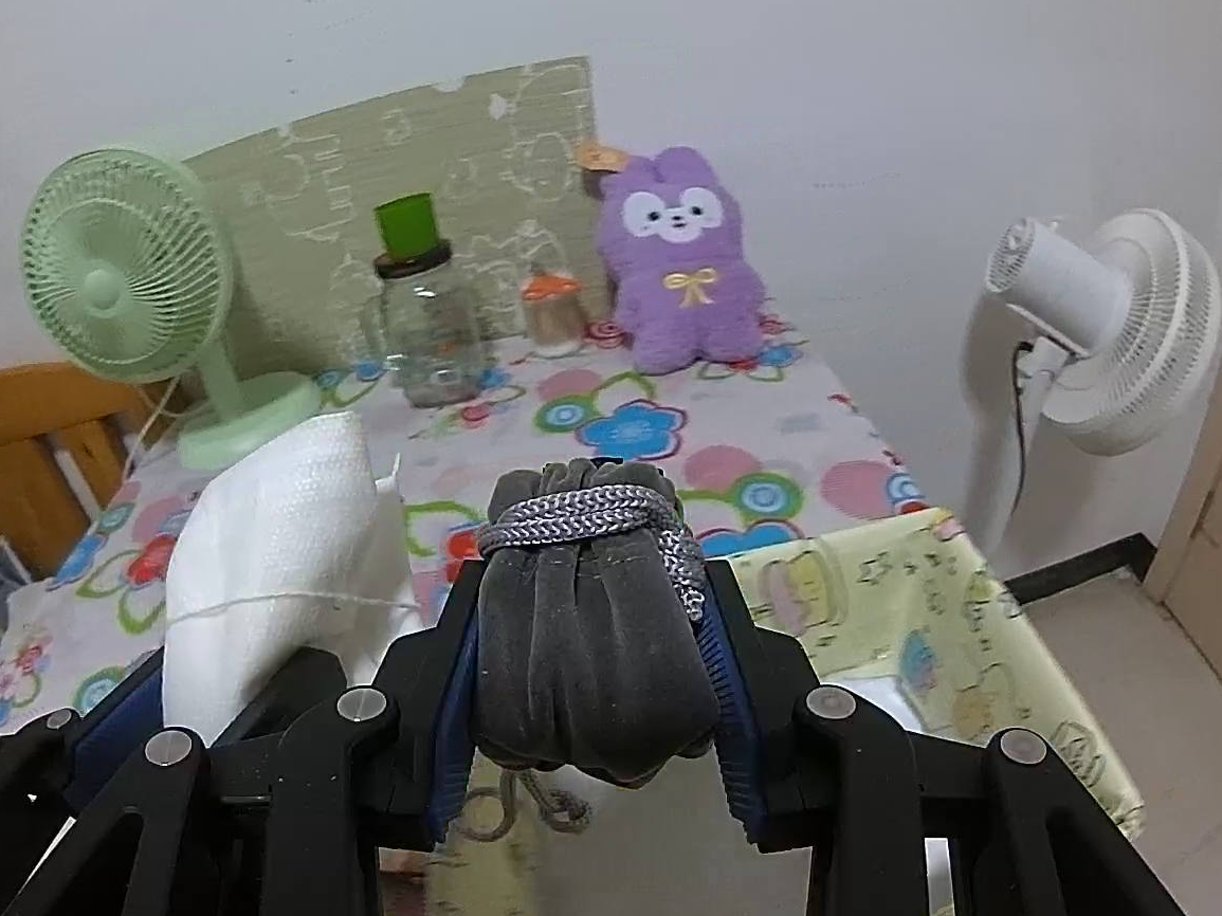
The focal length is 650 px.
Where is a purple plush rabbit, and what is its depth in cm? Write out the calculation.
Pixel: (690, 295)
Endpoints: (614, 277), (741, 245)
Apparent size = √((741 - 614)² + (277 - 245)²) = 131 px
Physical size ≈ 12.0 cm
Depth = focal length · physical size / apparent size = 650 · 12.0 / 131 = 59.5 cm
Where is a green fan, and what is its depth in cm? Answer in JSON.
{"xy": [125, 252], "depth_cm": 40.6}
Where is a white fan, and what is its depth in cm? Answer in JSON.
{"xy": [1125, 314], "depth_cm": 50.7}
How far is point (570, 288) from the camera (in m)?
0.58
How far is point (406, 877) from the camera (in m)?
0.22
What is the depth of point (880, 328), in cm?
73.1
